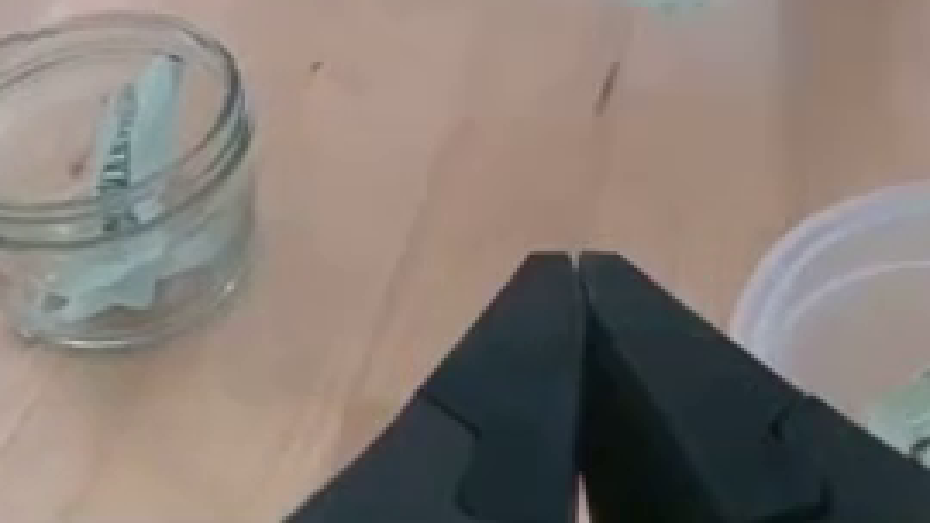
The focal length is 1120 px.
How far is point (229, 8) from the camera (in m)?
0.362
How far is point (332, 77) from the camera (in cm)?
33.3
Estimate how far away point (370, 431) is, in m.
0.239
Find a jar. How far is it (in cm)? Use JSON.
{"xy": [87, 125], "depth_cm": 27.2}
